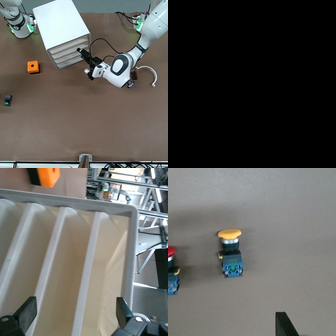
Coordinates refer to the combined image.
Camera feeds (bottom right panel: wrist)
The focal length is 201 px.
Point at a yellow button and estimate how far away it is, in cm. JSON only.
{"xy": [229, 254], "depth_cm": 34.2}
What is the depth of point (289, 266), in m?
0.381
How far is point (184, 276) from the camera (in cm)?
36.6
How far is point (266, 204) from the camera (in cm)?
35.2
